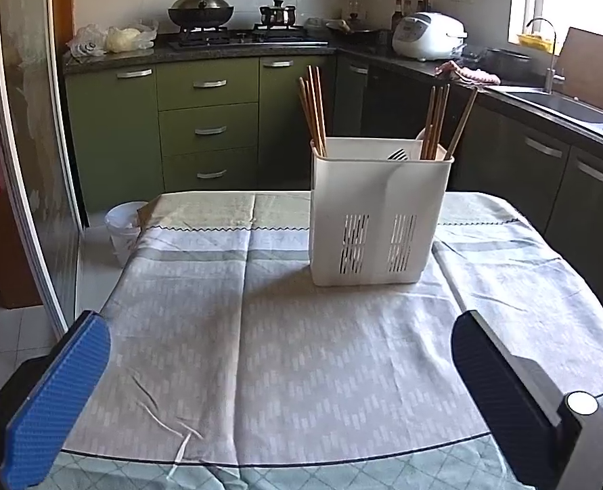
Operator: farther from camera: point column 92, row 168 than the tablecloth located at column 317, row 367?
Robot: yes
Operator: Estimate the distance from the camera to the utensil caddy located at column 375, row 218. [centimeters] No need to be exact. Reply in plain English.
Robot: Looking through the camera, the utensil caddy located at column 375, row 218 is about 43 centimeters away.
Operator: depth of the fork located at column 396, row 155
[centimeters] No need to be exact. Reply in plain English.
Robot: The camera sees the fork located at column 396, row 155 at a depth of 41 centimeters.
Operator: Which sits closer to the camera, point column 231, row 231 or point column 220, row 5, in this frame? Reply in plain English.
Robot: In the comparison between point column 231, row 231 and point column 220, row 5, the closer to the camera is point column 231, row 231.
Operator: Check whether point column 336, row 47 lies at a greater depth than point column 484, row 254.
Robot: yes
Operator: Which is nearer to us in this shot, point column 521, row 34 or point column 384, row 189? Reply in plain English.
Robot: From the camera's viewpoint, the closer of point column 521, row 34 and point column 384, row 189 is point column 384, row 189.
Operator: In three-dimensional space, how far apart are the utensil caddy located at column 375, row 218 and the tablecloth located at column 317, row 367? [centimeters] No need to be exact. Reply in plain English.
Robot: A string stretched from the utensil caddy located at column 375, row 218 to the tablecloth located at column 317, row 367 would measure 16 centimeters.
